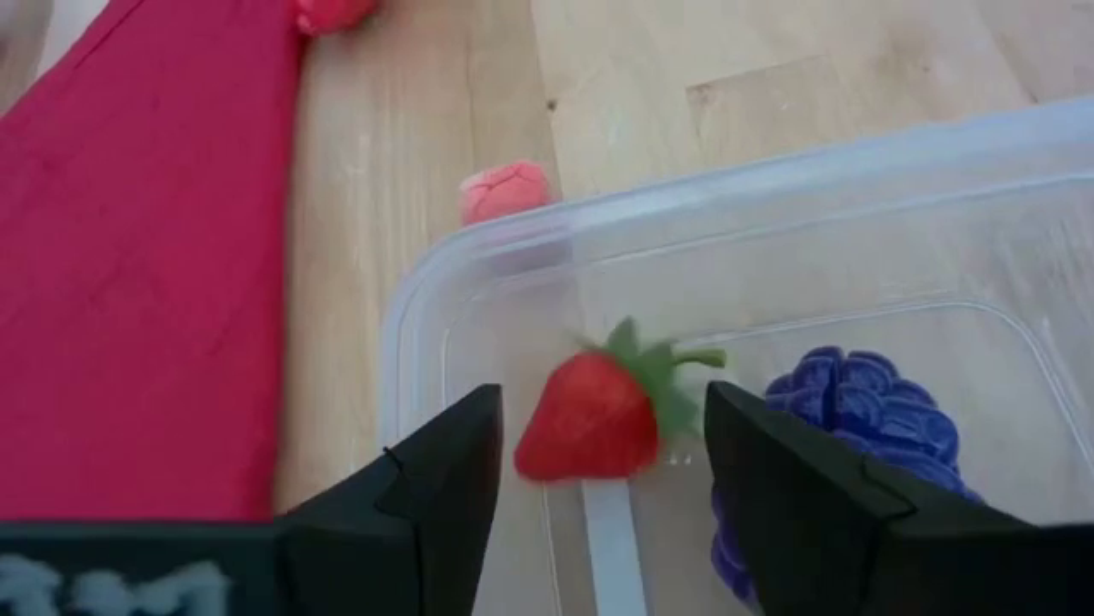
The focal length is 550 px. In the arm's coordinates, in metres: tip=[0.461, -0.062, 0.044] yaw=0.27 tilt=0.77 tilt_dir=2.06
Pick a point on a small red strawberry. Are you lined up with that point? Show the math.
Small red strawberry: at (612, 409)
Where the gripper would land, going straight down: (613, 424)
Gap right in the image ≈ 0.000 m
Gap up in the image ≈ 0.004 m
Image right, in the arm's axes = (cos(yaw), sin(yaw)) = (cos(0.27), sin(0.27)) = (0.964, 0.267)
Image up, in the arm's axes = (-sin(yaw), cos(yaw)) = (-0.267, 0.964)
Move = gap right × image right + gap up × image up = 0.000 × (0.964, 0.267) + 0.004 × (-0.267, 0.964) = (-0.001, 0.004) m
New position = tip + move = (0.461, -0.062) + (-0.001, 0.004) = (0.460, -0.058) m
Distance to move = √((-0.001)² + 0.004²) = 0.004 m
Lined up (within 0.02 m)? 0.004 < 0.02, so yes
